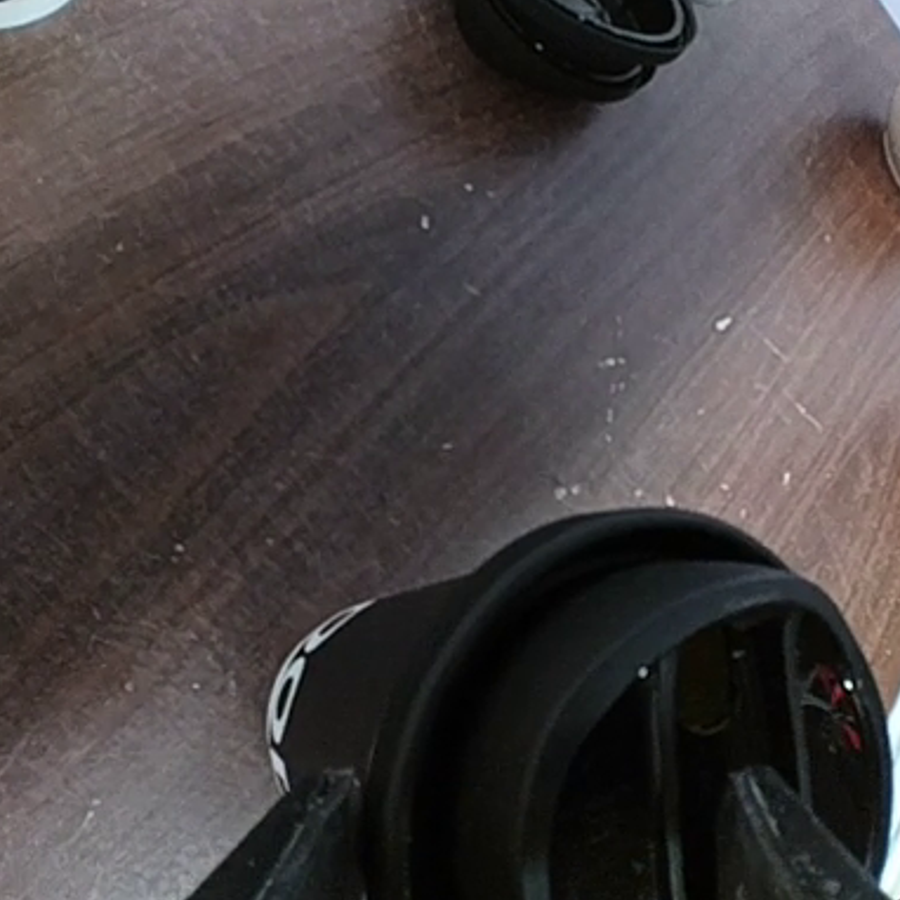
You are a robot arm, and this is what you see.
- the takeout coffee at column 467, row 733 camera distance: 0.094 m.
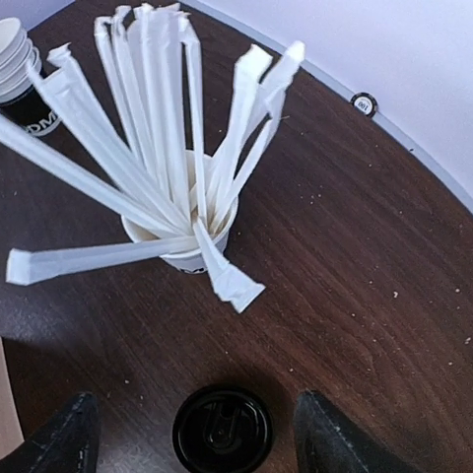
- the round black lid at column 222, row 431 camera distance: 0.266 m.
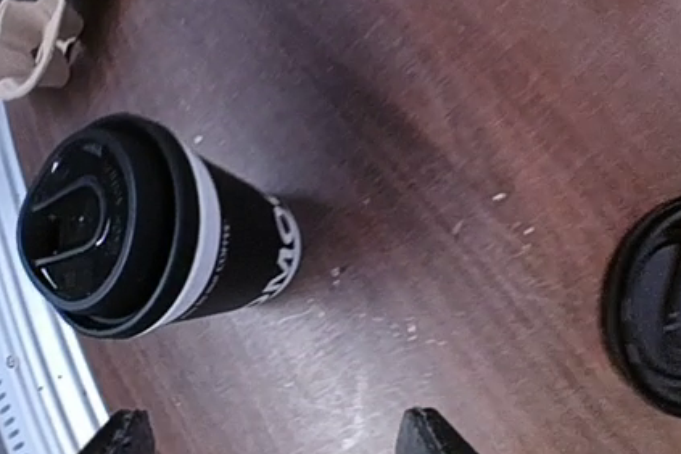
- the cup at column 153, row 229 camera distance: 0.182 m.
